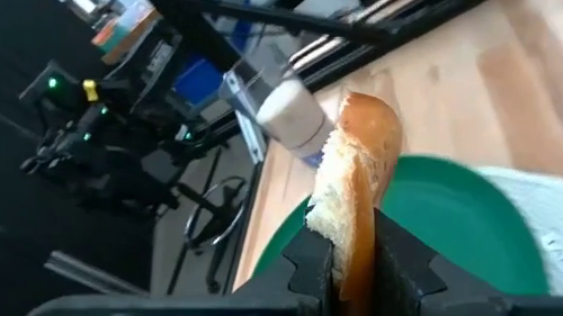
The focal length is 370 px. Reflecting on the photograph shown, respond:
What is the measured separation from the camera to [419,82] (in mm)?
447

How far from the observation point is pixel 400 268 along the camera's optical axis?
67mm

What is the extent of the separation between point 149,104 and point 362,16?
0.44 meters

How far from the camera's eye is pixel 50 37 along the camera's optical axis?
2.51 metres

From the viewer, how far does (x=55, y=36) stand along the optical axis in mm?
2540

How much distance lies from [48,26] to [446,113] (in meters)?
2.88

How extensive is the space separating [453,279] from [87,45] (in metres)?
3.08

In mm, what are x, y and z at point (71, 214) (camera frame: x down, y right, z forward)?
(323, -1197, 2167)

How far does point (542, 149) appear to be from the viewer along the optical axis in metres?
0.28

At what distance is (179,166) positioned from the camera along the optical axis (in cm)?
81.3

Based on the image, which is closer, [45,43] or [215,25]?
[215,25]

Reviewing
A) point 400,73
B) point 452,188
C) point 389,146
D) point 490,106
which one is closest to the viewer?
point 389,146

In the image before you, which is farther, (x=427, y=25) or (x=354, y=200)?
(x=427, y=25)

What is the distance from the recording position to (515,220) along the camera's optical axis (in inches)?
9.26

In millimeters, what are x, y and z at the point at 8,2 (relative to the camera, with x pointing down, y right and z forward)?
(-970, -1697, 2404)

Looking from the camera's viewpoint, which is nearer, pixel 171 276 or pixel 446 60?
pixel 446 60

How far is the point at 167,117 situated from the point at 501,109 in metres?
0.61

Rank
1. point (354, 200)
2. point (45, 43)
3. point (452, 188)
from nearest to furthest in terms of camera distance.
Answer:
point (354, 200) → point (452, 188) → point (45, 43)

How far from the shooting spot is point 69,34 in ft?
8.56

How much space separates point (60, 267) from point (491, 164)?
222.4 centimetres

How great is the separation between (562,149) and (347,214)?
11.04 inches

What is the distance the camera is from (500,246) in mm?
245

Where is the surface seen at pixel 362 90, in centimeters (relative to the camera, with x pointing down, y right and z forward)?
(-9.9, 11.9, 52.7)
